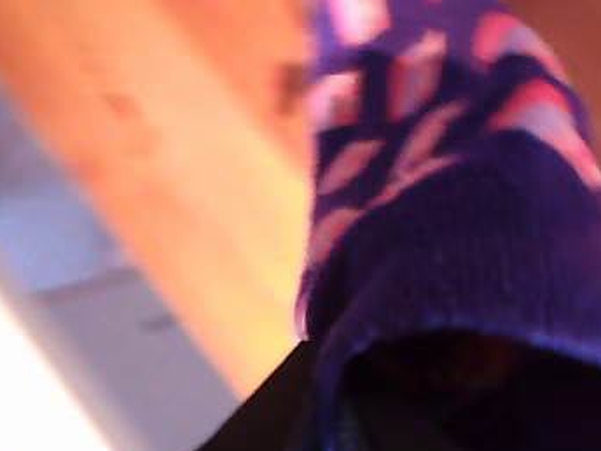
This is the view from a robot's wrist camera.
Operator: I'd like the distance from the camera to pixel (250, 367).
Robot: 33.0 cm.
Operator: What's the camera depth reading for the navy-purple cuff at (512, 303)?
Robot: 9.7 cm.
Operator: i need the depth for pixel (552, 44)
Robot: 25.0 cm.
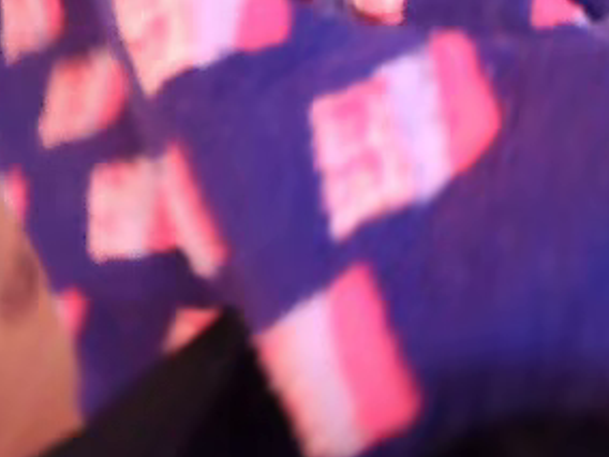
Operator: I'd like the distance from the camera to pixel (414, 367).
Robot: 9.6 cm.
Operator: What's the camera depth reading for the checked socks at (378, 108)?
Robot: 10.0 cm.
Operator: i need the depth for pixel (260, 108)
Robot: 10.5 cm.
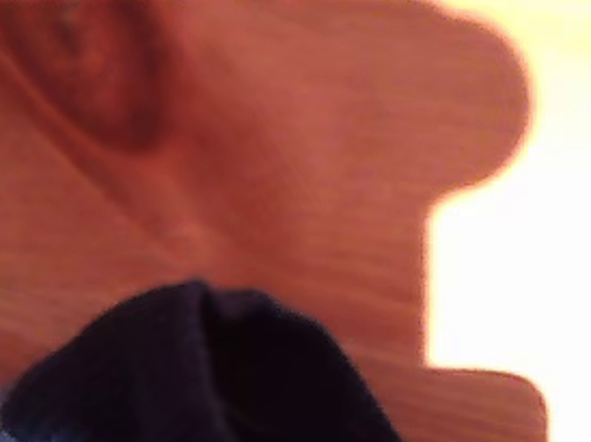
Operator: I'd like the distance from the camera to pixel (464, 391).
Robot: 14.4 cm.
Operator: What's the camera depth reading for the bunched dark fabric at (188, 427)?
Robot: 11.3 cm.
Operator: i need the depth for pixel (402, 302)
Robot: 14.5 cm.
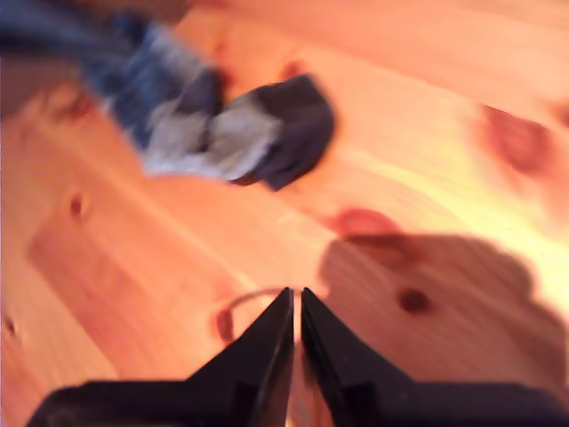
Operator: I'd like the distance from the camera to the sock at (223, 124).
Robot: 23.6 cm.
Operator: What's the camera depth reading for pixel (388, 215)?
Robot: 20.5 cm.
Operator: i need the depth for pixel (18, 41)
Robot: 19.3 cm.
